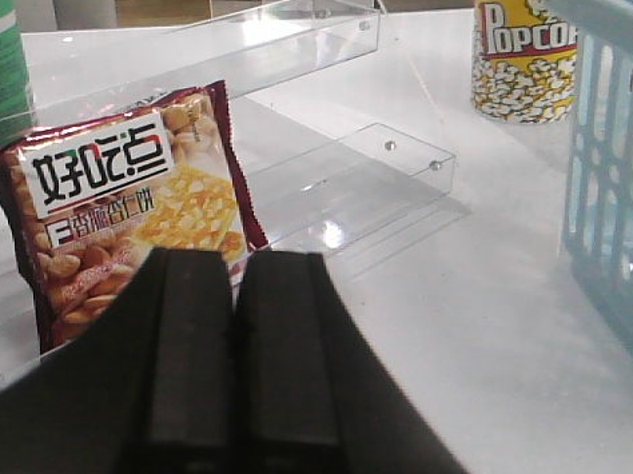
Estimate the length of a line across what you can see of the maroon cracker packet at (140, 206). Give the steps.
Actual size ≈ 13.6 cm
Opposite edges: (15, 249), (242, 173)
Size in the image = √((242 − 15)² + (249 − 173)²) = 239 px
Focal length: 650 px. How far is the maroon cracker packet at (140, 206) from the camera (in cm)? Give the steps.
Depth = focal length × actual size ÷ size in the image = 650 × 13.6 ÷ 239 = 37.0 cm
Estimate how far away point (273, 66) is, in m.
0.45
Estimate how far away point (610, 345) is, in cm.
35.8
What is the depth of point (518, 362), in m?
0.35
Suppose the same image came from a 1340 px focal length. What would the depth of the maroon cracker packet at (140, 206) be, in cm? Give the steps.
Depth = focal length × actual size ÷ size in the image = 1340 × 13.6 ÷ 239 = 76.3 cm
